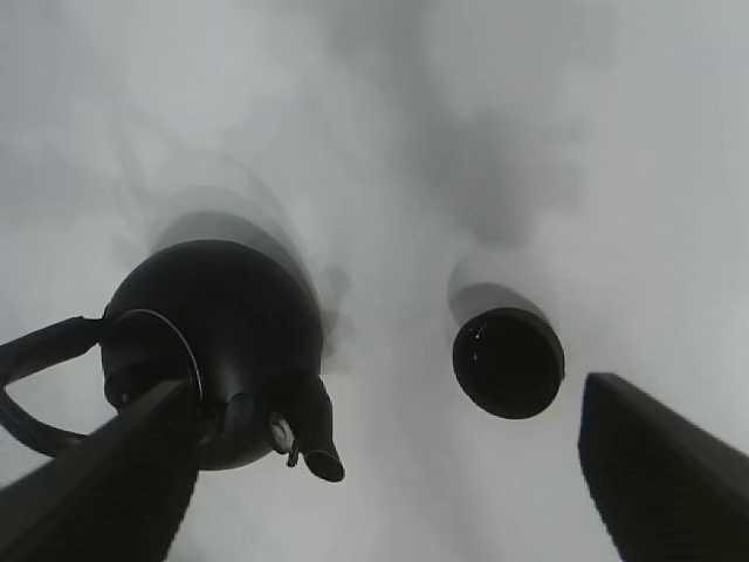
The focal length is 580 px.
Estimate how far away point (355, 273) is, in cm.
35.7
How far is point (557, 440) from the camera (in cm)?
31.4
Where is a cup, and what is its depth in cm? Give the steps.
Pixel: (509, 362)
Endpoints: (453, 362), (564, 362)
Span in pixels = 564 - 453 = 111 px
Real span ~ 5.7 cm
Depth = focal length * real span / span in pixels = 580 * 5.7 / 111 = 29.8 cm
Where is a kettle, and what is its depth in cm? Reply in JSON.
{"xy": [217, 344], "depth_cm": 29.2}
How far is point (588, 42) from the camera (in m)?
0.283
